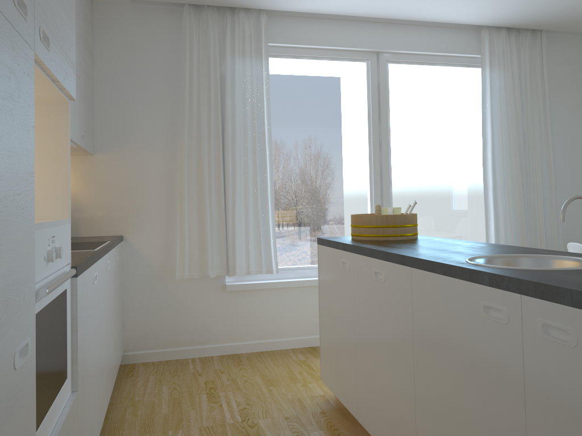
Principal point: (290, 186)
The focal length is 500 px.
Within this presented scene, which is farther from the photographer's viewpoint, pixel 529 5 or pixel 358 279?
pixel 529 5

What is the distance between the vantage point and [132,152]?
379 cm

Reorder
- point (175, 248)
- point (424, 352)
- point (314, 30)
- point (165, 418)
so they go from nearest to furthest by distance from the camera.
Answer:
1. point (424, 352)
2. point (165, 418)
3. point (175, 248)
4. point (314, 30)

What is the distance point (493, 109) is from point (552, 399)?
3737 millimetres

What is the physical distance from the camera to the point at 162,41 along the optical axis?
153 inches

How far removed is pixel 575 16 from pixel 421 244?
3131 millimetres

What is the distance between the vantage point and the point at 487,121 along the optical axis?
177 inches

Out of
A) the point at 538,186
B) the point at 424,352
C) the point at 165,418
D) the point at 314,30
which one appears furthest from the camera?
the point at 538,186

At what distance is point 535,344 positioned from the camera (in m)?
1.25

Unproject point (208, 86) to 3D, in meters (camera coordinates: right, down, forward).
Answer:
(-0.63, -0.77, 3.89)

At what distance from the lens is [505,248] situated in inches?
82.2

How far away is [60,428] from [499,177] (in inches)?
157

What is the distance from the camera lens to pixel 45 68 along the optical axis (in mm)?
1410

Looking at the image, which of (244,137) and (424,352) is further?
(244,137)

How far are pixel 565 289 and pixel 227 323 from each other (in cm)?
309

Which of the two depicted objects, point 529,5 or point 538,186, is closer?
point 529,5

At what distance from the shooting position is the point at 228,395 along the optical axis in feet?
10.0

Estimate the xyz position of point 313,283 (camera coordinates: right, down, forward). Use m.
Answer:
(0.18, 0.78, 4.04)

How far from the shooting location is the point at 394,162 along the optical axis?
4.41 m

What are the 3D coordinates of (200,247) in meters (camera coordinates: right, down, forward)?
(-0.69, 0.46, 3.80)

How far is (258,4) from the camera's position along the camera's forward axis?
3892mm

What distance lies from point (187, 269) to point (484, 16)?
10.5ft

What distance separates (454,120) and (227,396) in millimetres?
3059
